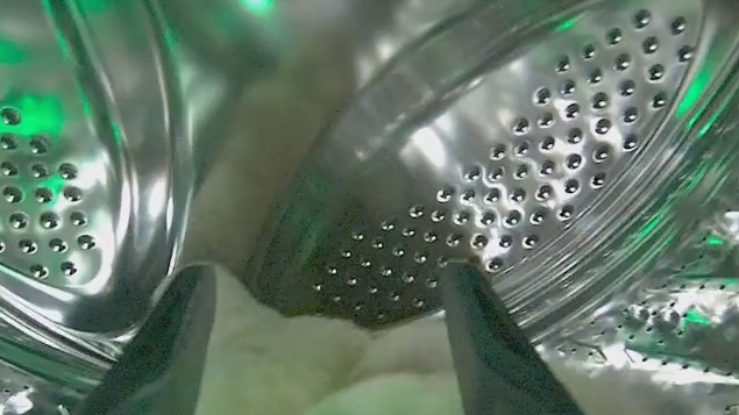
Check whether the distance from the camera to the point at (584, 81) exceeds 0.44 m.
No.
